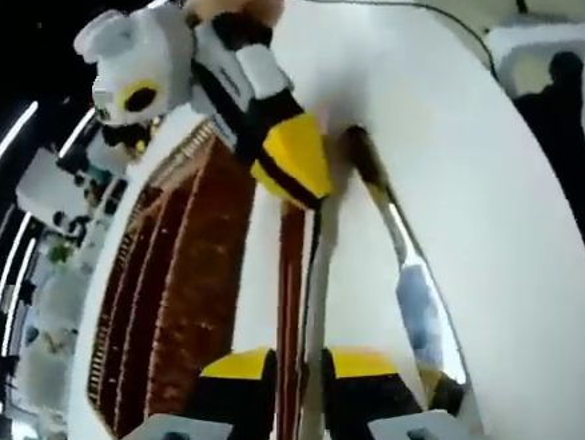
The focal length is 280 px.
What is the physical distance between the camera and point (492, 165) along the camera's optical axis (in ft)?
0.357

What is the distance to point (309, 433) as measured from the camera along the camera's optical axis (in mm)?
107

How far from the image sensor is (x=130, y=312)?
0.275 metres

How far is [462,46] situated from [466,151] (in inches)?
4.24

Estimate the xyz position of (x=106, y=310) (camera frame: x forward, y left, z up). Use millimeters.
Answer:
(313, 257, -123)

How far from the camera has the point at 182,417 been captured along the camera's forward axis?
64 mm

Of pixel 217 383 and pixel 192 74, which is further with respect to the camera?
pixel 192 74

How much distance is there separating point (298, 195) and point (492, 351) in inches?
5.33

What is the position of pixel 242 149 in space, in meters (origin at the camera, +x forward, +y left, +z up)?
(0.183, 0.033, 0.047)

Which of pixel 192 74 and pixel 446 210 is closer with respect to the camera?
pixel 446 210

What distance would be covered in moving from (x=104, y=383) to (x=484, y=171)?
0.372m

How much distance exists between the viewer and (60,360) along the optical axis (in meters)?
1.345

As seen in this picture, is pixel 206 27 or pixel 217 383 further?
pixel 206 27

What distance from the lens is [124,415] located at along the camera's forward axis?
0.543 ft

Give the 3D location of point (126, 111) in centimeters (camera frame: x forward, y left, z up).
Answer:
(15.5, 11.0, 7.3)

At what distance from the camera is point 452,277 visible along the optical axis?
10.2 cm

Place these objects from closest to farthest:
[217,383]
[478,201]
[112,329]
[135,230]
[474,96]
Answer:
[217,383], [478,201], [474,96], [112,329], [135,230]

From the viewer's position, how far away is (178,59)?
0.480ft

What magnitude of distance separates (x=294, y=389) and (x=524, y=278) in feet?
0.383

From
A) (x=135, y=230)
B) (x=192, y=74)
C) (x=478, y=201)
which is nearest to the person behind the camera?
(x=478, y=201)

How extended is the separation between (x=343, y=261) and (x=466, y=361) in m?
0.082

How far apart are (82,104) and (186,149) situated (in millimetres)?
4220

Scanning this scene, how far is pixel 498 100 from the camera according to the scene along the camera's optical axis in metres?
0.118
